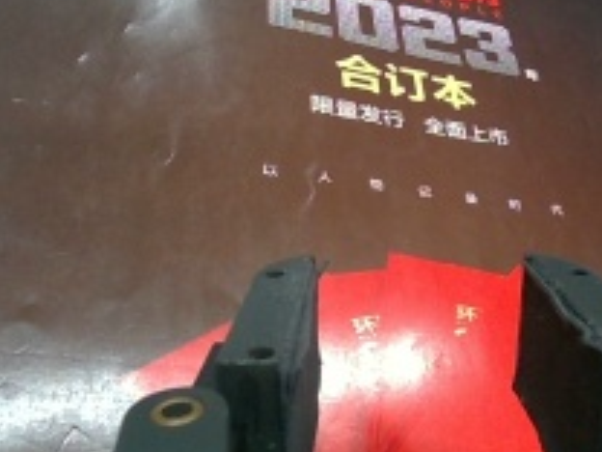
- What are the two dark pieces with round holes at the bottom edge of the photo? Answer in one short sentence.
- They are the jaws of the gripper.
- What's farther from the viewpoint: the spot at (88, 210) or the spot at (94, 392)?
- the spot at (88, 210)
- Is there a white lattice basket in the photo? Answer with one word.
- No
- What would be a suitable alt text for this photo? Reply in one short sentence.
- A robot gripper's dark jaws hover over a dark brown printed surface with Chinese text and a red area.
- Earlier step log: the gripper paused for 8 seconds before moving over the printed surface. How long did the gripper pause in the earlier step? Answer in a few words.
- 8 seconds
